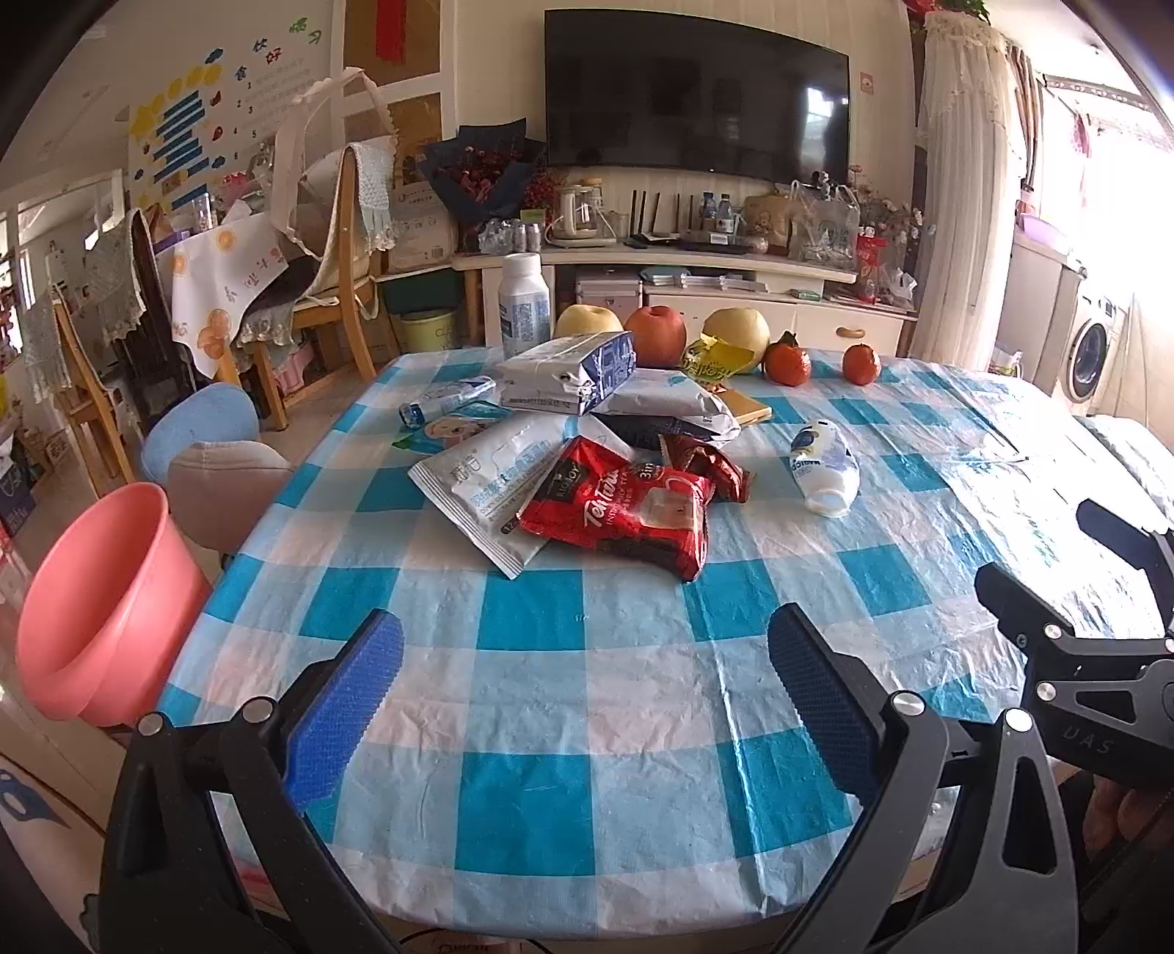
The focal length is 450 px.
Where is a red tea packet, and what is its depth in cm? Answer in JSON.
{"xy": [624, 514], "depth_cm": 26.9}
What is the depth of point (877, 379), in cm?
49.7
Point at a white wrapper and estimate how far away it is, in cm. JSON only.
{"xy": [484, 484], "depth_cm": 28.0}
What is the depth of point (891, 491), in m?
0.314
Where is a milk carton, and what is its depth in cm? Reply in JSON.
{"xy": [572, 370], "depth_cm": 24.1}
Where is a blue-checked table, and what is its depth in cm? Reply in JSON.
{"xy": [558, 697], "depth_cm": 19.3}
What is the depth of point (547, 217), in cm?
138.8
